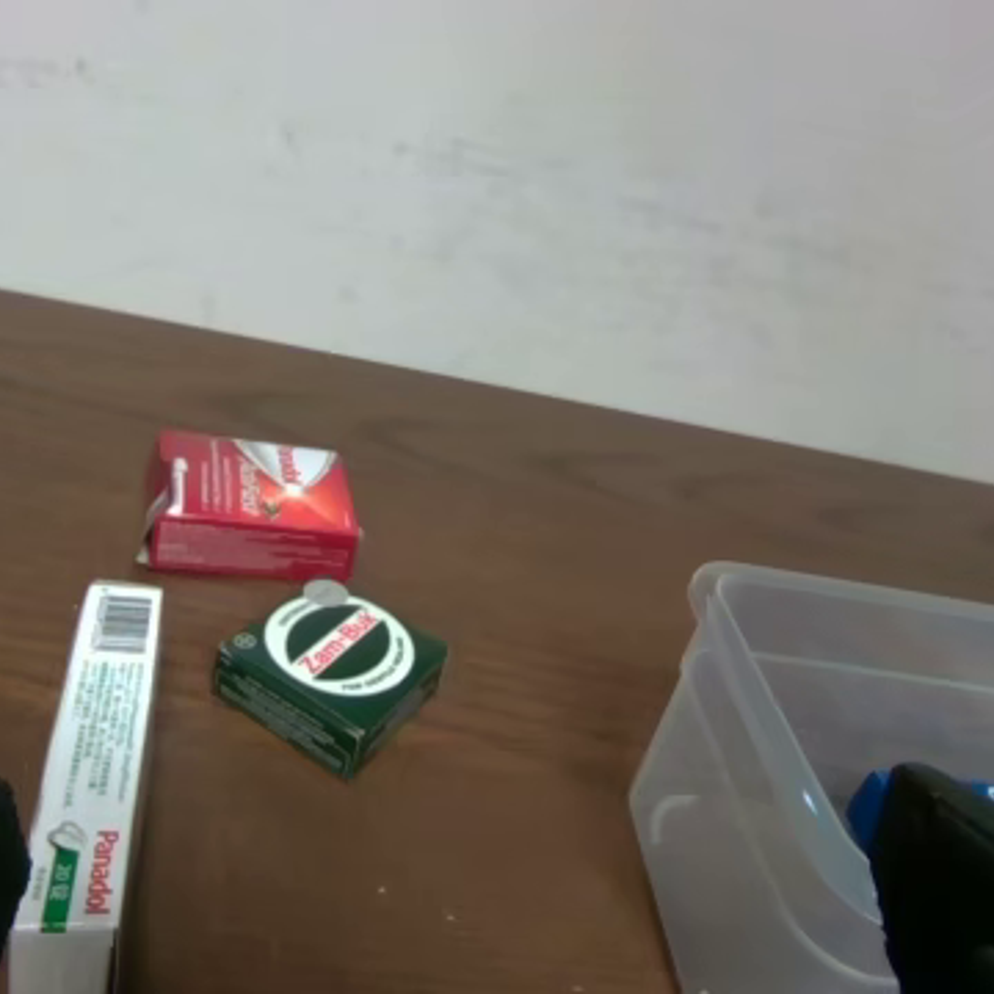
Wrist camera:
The vertical direction in the picture that takes the red box at (x=249, y=501) to the white Panadol box at (x=92, y=785) is down.
If the robot picked up the white Panadol box at (x=92, y=785), it would carry it to the dark green box at (x=329, y=672) by moving it to the right in the frame.
versus the red box at (x=249, y=501), the white Panadol box at (x=92, y=785) in camera depth: closer
to line up with the gripper, the red box at (x=249, y=501) should go in the frame to the right.
Toward the red box at (x=249, y=501), the dark green box at (x=329, y=672) must move in the image in this vertical direction: up.
